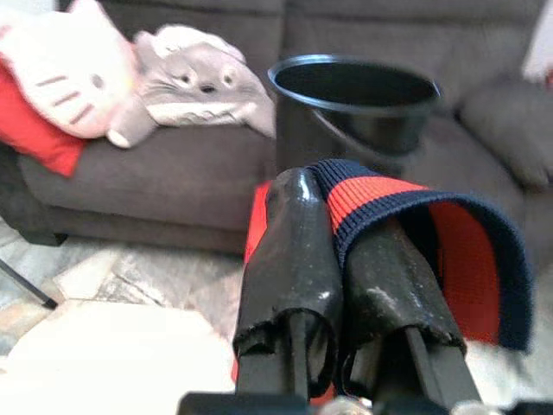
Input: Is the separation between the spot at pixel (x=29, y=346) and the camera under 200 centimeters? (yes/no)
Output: Yes.
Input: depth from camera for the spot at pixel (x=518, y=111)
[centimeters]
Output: Close to 103 centimeters.
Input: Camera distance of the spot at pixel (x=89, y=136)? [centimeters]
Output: That's 94 centimeters.
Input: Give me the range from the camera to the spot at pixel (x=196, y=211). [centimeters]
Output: Roughly 100 centimeters from the viewpoint.
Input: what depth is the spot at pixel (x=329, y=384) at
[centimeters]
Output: Roughly 7 centimeters.
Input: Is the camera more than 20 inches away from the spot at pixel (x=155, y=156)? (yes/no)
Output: Yes.
